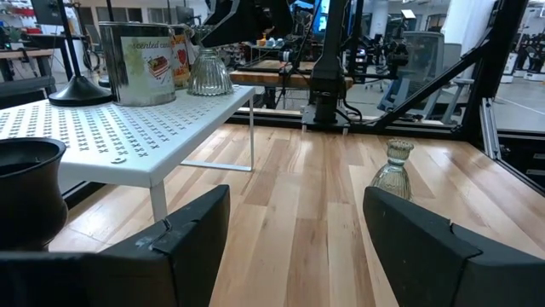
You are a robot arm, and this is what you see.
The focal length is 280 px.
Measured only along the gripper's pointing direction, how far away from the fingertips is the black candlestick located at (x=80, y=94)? ~25.5 centimeters
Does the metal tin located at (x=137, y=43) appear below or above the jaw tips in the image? above
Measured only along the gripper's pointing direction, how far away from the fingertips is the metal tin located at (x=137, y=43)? ~25.0 centimeters
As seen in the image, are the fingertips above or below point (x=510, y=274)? above
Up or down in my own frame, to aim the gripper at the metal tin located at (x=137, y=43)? up
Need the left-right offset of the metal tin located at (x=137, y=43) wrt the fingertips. 17.2 centimeters left
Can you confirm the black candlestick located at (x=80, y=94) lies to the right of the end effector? no
